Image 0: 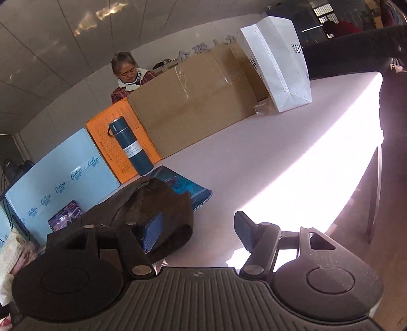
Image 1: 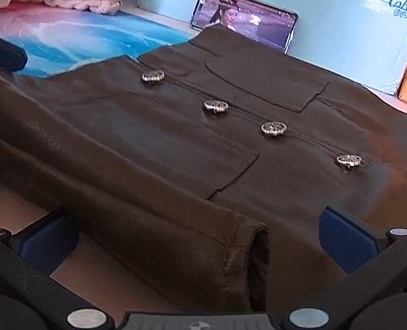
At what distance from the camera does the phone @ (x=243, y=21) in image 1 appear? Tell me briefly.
0.6 m, roughly.
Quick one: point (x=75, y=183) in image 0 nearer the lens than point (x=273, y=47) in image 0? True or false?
false
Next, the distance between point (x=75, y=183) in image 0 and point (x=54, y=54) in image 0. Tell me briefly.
Close to 2.8 m.
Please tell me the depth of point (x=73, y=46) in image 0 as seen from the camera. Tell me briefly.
2.1 m or so.
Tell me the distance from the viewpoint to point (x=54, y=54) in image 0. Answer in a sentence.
Its depth is about 1.9 m.
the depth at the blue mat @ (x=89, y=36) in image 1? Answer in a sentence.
The blue mat @ (x=89, y=36) in image 1 sits about 0.4 m away.
